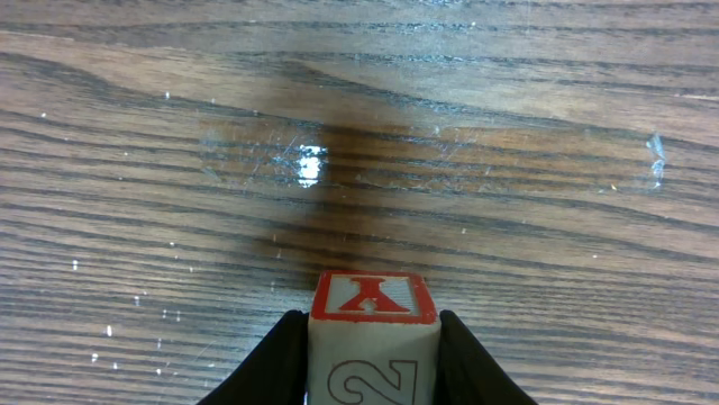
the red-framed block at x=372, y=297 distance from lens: 9 cm
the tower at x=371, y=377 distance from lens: 8 cm
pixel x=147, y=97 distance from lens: 10 cm
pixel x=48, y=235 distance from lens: 11 cm
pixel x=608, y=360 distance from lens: 12 cm
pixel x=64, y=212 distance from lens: 11 cm
